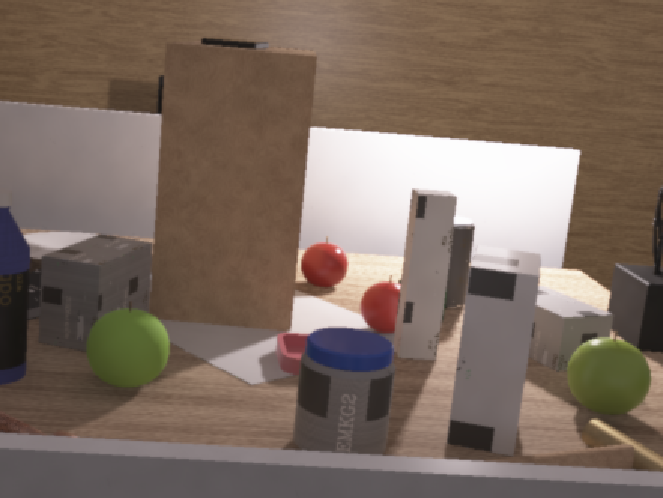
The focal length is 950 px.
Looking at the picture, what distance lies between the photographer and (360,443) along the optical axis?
2.644 ft

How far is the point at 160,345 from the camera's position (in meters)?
0.912

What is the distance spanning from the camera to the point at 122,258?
3.398 feet

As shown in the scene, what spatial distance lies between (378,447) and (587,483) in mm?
280

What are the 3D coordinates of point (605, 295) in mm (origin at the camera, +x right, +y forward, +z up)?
(424, 1498, -72)

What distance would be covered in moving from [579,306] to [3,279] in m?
0.668

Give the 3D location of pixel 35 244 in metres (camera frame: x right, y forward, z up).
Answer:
(-0.444, 1.405, 0.007)

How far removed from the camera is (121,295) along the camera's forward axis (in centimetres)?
104.7

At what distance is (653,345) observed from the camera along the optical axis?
1.228 meters

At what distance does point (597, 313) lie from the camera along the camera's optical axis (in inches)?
44.59

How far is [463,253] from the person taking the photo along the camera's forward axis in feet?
4.300

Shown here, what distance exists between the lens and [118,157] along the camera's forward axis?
1644mm

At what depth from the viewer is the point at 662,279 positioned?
1243mm

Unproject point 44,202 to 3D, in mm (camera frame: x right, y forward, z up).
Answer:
(-505, 1649, 82)
